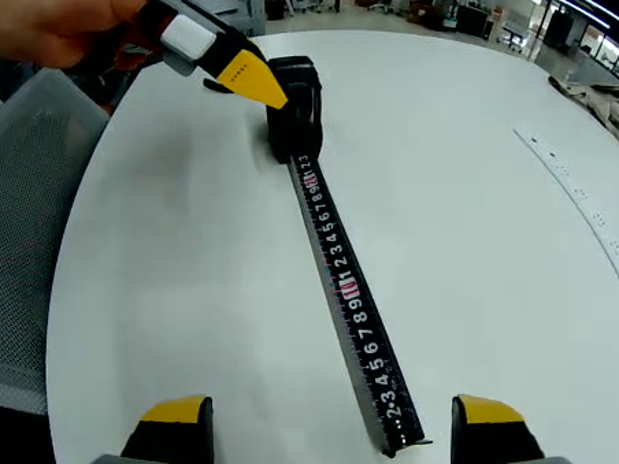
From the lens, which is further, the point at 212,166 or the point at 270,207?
the point at 212,166

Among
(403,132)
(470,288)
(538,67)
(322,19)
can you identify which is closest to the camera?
(470,288)

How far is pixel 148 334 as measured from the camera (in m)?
0.170

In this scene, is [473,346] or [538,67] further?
[538,67]

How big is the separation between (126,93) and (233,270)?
0.466m

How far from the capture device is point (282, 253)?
0.670ft

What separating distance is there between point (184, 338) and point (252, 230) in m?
0.093

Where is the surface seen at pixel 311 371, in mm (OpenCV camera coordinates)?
(0, 81, 156)

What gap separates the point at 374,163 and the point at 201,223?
16.1 centimetres

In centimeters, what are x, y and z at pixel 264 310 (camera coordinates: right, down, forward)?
(-2.9, 5.0, 18.0)

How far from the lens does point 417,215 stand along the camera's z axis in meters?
0.224

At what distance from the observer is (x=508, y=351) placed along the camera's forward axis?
15.4 centimetres

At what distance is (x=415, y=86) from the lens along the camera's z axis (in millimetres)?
371

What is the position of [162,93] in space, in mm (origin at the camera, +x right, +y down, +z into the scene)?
(-237, -226, 386)

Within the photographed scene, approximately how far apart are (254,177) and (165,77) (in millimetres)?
374

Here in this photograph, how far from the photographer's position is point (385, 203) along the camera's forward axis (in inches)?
9.10

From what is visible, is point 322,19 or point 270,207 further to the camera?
point 322,19

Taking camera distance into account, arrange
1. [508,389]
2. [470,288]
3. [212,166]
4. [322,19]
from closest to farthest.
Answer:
[508,389] < [470,288] < [212,166] < [322,19]

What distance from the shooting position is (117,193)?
0.253 meters

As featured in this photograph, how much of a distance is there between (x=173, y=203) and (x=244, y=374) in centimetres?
16.0

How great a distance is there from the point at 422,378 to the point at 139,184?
0.300 meters

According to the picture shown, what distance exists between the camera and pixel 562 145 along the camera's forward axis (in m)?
0.320

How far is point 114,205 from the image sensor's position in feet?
0.796
